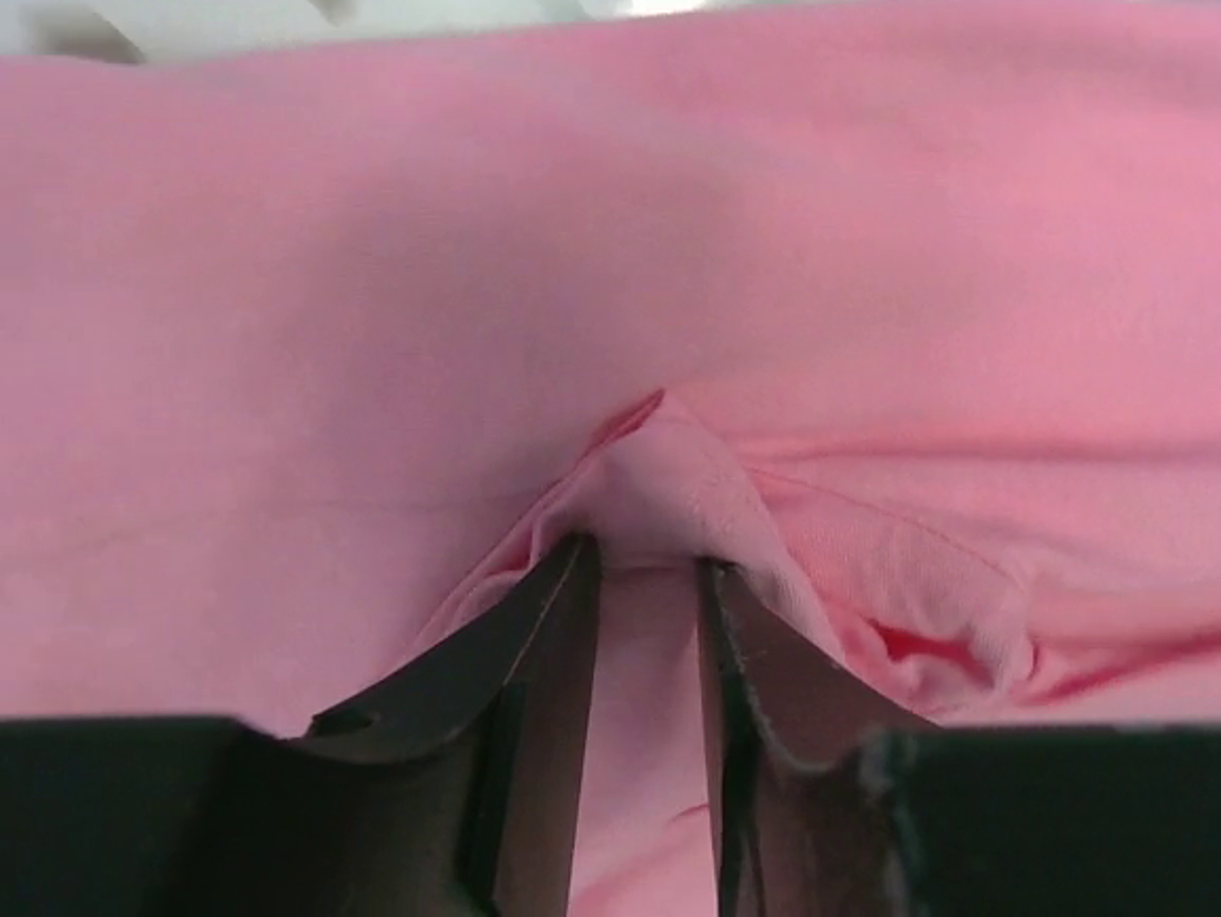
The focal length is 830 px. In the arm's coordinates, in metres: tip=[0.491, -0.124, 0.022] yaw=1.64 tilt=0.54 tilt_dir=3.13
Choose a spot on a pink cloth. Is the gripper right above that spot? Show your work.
Pink cloth: at (968, 277)
Going straight down, the gripper lands at: (644, 552)
Gap right in the image ~ 0.057 m
Gap up in the image ~ 0.049 m
Image right, in the arm's axes = (cos(yaw), sin(yaw)) = (cos(1.64), sin(1.64)) = (-0.069, 0.998)
Image up, in the arm's axes = (-sin(yaw), cos(yaw)) = (-0.998, -0.069)
Move = gap right * image right + gap up * image up = 0.057 * (-0.069, 0.998) + 0.049 * (-0.998, -0.069) = (-0.053, 0.054) m
Target = tip + move = (0.491, -0.124) + (-0.053, 0.054) = (0.438, -0.070) m
Distance to move = sqrt((-0.053)**2 + 0.054**2) = 0.076 m
Lined up (within 0.02 m)? 0.076 >= 0.02, so no
